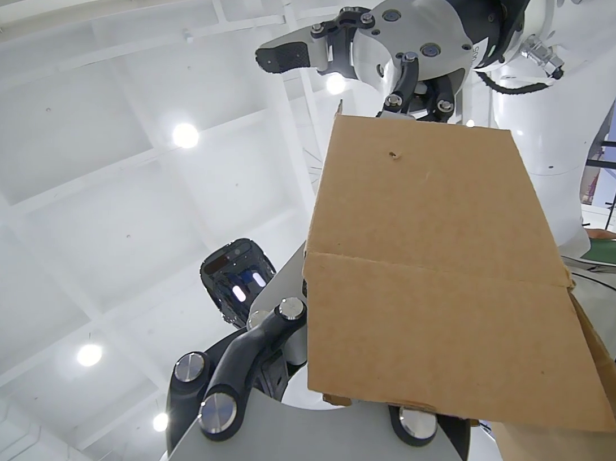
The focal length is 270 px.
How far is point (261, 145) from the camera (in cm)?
401.0
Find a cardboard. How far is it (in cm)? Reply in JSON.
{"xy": [439, 281], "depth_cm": 7.3}
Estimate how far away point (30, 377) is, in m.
3.598
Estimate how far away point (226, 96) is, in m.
3.616
